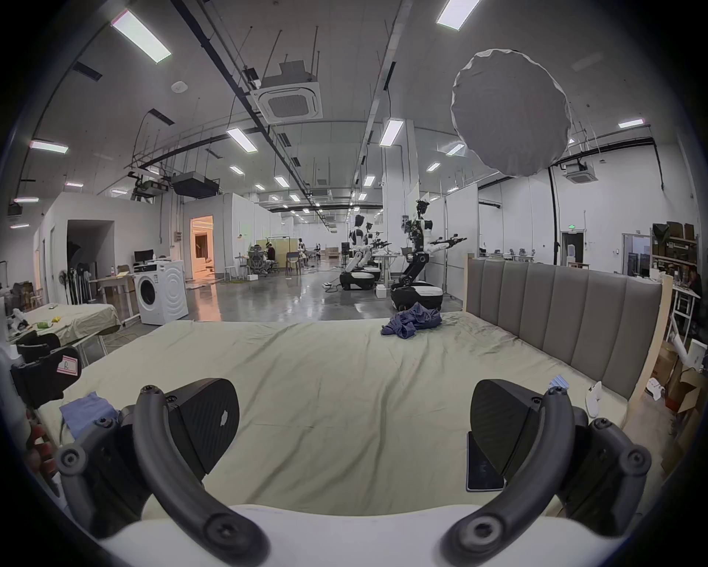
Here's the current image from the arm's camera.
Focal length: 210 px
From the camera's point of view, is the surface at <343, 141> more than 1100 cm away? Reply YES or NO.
NO.

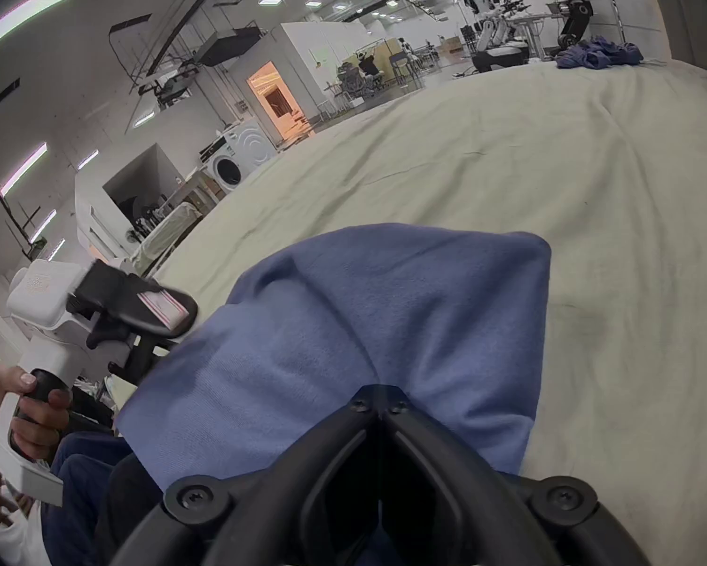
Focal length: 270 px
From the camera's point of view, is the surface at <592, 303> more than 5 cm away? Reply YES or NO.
YES.

